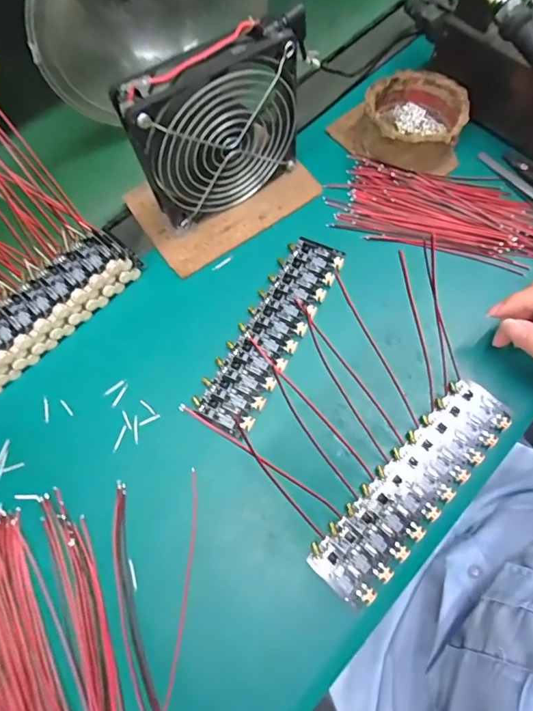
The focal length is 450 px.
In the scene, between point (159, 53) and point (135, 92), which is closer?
point (135, 92)

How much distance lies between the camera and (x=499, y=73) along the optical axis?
1.112 ft

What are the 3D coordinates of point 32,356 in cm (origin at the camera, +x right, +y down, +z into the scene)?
(-16.8, 0.0, 34.0)

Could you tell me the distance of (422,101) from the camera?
39.3cm

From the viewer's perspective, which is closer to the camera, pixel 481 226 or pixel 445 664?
pixel 445 664

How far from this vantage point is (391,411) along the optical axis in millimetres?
314

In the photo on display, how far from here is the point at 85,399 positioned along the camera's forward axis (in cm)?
33.5

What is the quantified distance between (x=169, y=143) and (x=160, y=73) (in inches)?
1.52

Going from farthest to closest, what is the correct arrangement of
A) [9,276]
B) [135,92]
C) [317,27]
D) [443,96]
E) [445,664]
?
[317,27] → [443,96] → [9,276] → [445,664] → [135,92]

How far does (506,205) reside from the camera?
1.179 feet

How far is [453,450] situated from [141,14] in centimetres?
43.6

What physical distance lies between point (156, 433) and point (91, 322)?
0.335ft

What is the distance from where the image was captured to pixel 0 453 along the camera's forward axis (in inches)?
12.80

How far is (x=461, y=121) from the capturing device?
13.78 inches

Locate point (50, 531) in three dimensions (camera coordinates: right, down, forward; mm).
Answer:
(-136, 112, 303)

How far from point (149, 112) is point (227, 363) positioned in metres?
0.169

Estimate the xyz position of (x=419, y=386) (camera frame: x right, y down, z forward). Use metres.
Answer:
(0.112, 0.022, 0.317)

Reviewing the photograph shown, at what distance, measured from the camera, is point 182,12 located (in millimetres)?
372

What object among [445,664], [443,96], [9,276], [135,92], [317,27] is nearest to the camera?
[135,92]

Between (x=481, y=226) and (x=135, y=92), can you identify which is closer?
(x=135, y=92)

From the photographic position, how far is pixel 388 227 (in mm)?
361

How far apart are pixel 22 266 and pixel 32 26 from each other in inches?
6.13

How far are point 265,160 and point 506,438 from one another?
0.900 feet
